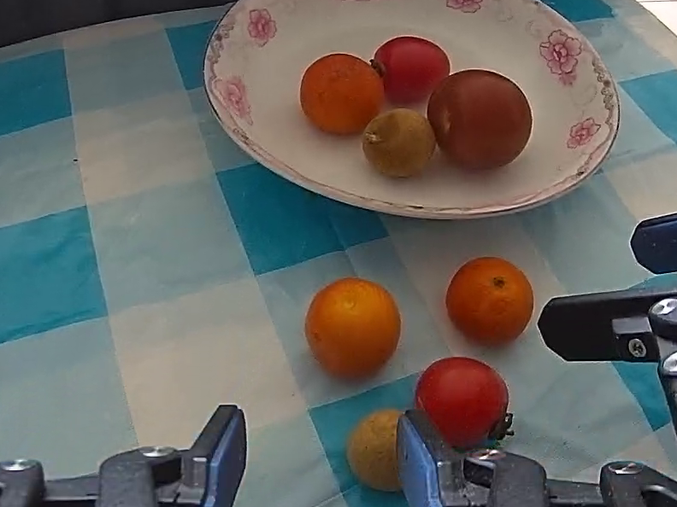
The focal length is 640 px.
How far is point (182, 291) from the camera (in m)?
0.23
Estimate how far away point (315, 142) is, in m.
0.26
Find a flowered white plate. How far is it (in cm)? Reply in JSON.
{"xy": [316, 10], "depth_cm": 30.5}
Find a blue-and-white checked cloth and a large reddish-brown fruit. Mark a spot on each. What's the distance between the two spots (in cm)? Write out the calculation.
Blue-and-white checked cloth: at (26, 249), depth ≈ 23.4 cm
Large reddish-brown fruit: at (478, 111), depth ≈ 23.4 cm
Offset in the image plane ≈ 18.5 cm
Depth offset = 23.4 − 23.4 = 0.0 cm
Total distance = √(offset in the image plane² + depth offset²) = √(18.5² + 0.0²) = 18.5 cm
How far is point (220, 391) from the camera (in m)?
0.21
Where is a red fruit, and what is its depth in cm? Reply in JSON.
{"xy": [411, 65], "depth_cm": 26.5}
